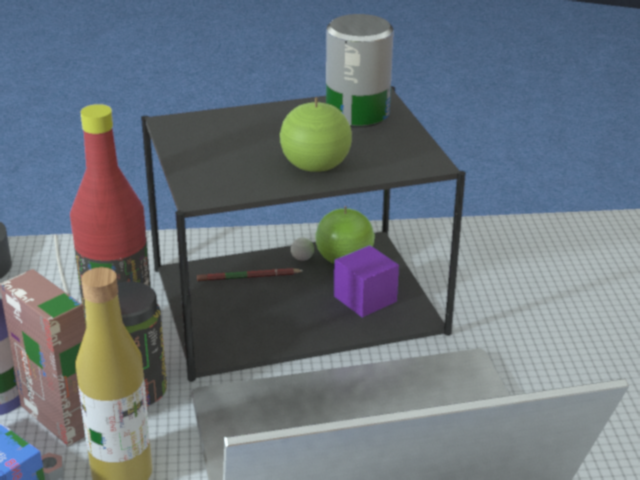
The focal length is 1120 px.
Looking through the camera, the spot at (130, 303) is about 3.7 ft away.
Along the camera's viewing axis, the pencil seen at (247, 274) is 4.5 ft out.
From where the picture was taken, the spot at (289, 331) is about 4.2 ft away.
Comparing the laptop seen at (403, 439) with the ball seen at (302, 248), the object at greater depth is the ball.
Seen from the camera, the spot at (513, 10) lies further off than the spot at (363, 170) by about 10.3 ft.
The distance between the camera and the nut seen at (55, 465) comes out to 3.6 ft.
